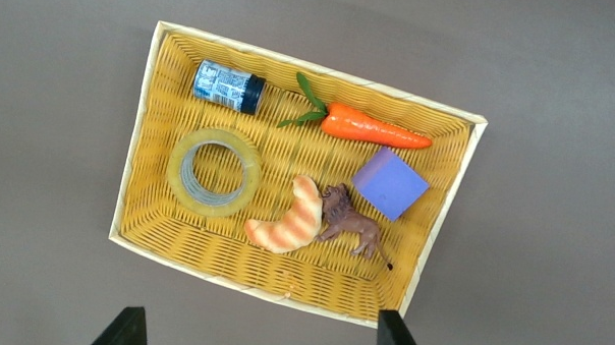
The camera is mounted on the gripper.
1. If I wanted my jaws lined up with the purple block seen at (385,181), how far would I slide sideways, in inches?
Probably 4.9 inches to the right.
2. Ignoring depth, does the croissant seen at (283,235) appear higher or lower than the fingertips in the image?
In the image, the croissant seen at (283,235) appears higher than the fingertips.
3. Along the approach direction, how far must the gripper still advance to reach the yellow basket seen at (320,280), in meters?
0.360 meters from the fingertips.
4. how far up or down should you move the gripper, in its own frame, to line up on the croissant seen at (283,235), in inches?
The gripper's vertical error to the croissant seen at (283,235), expressed in its own frame, is 2.3 inches down.
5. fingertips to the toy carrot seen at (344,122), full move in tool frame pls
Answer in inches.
The hand-frame displacement from the fingertips to the toy carrot seen at (344,122) is 3.1 inches to the right, 3.4 inches up and 12.8 inches forward.
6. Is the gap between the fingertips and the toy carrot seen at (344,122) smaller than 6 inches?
No.
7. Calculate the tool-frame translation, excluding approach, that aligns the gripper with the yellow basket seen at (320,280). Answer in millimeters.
It's 53 millimeters to the right and 125 millimeters down in the gripper's frame.
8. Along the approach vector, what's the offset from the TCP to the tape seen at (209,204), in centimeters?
It's 33.1 centimeters.
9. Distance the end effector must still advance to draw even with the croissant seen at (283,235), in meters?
Around 0.343 meters to go.
